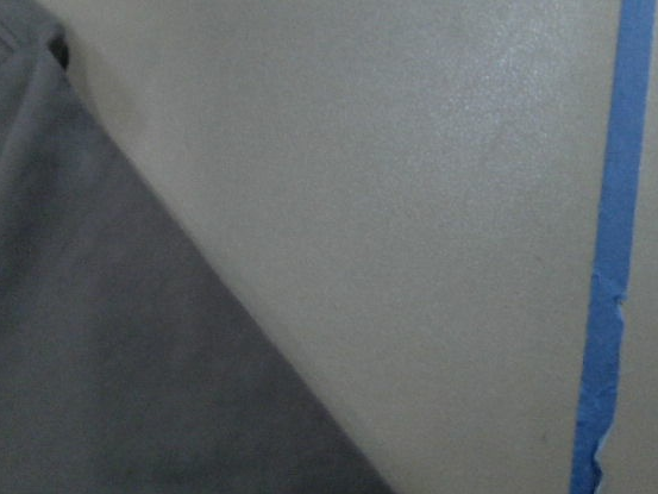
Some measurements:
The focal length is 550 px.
### Give an estimate of the distance between the spot at pixel (87, 367) and the spot at pixel (367, 374).
[1] 0.06 metres
[2] 0.12 metres
[3] 0.16 metres
[4] 0.08 metres
4

### How far back from the lens is the spot at pixel (282, 263)?
[1] 0.16 metres
[2] 0.45 metres
[3] 0.27 metres
[4] 0.75 metres
1

### What's the camera depth reading for the spot at pixel (450, 126)?
[1] 0.17 metres
[2] 0.24 metres
[3] 0.12 metres
[4] 0.08 metres
1

### Work out how far the spot at pixel (55, 445) is from the camera's viewpoint.
[1] 0.16 metres
[2] 0.23 metres
[3] 0.32 metres
[4] 0.45 metres
1

